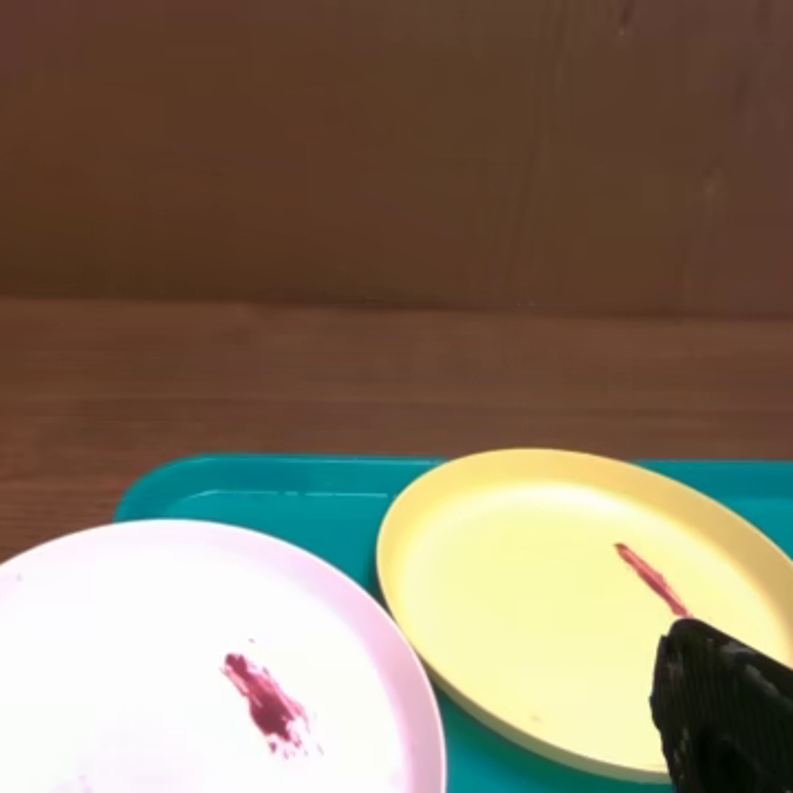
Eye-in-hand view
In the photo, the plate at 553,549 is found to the right of the gripper.
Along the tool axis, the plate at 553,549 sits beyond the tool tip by 8.1 inches.
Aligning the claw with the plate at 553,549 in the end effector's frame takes 4.6 inches right and 5.7 inches down.
